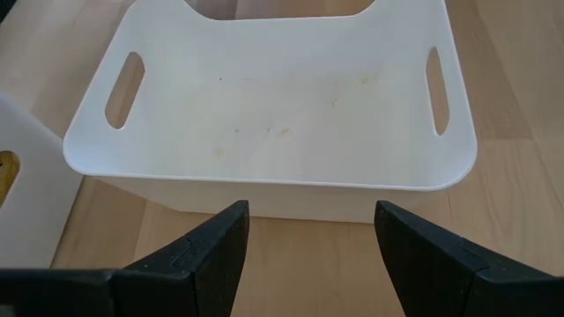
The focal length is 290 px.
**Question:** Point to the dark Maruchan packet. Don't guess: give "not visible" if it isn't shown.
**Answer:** not visible

**Question:** Give a pixel on the bare tray, and its distance along the optical axis in m. Don't guess: give "not visible" if it isn't shown.
**Answer:** (274, 114), 0.230m

**Question:** What's the camera depth reading for the spot at (211, 196)?
**Answer:** It's 0.150m away.

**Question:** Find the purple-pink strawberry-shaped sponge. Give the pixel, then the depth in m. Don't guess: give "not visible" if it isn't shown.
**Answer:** not visible

